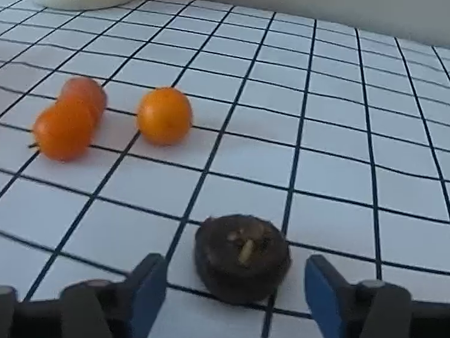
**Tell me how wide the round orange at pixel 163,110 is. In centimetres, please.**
Around 3.2 cm

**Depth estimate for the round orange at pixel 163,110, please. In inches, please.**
Around 9.7 in

